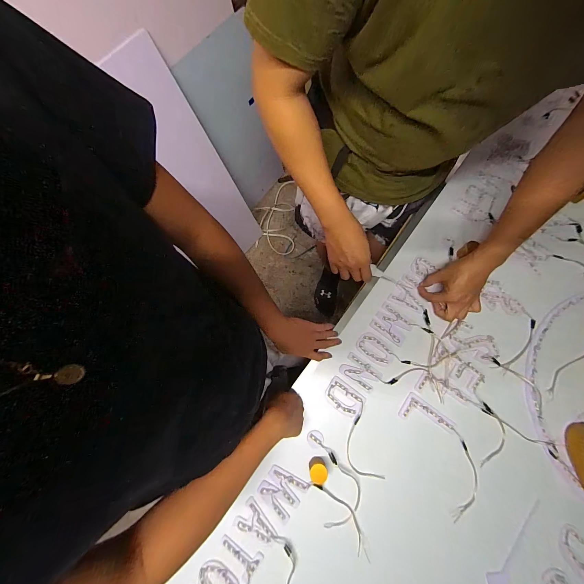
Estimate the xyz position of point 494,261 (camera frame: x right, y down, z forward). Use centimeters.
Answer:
(38.5, -5.8, 50.4)

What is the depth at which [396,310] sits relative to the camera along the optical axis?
60.9 centimetres

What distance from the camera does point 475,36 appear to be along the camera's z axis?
292 mm

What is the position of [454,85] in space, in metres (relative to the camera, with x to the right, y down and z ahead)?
(0.209, -0.266, 0.342)

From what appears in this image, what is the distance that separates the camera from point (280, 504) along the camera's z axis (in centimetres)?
51.4

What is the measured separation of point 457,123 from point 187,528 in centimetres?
65.1

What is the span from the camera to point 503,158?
0.706m

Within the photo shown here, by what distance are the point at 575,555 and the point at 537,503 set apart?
91 millimetres

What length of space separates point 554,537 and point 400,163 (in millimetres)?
774

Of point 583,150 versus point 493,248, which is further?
point 493,248

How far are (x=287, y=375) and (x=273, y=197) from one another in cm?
125.6

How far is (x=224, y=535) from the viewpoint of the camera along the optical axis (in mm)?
499

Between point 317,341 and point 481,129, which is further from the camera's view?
point 317,341

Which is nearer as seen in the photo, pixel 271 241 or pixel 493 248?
pixel 493 248

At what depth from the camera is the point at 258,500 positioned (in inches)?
20.21

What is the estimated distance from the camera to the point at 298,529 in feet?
1.682

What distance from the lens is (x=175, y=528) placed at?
1.005 ft

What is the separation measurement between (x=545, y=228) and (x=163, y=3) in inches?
55.21

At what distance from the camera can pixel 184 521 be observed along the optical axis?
0.315 meters

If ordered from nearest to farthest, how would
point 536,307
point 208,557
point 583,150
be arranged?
point 583,150 → point 208,557 → point 536,307

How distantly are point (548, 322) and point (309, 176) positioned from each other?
621 millimetres

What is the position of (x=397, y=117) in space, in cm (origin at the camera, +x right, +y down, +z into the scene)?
(15.7, -26.0, 39.6)

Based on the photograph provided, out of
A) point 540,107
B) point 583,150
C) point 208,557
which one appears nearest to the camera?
point 583,150
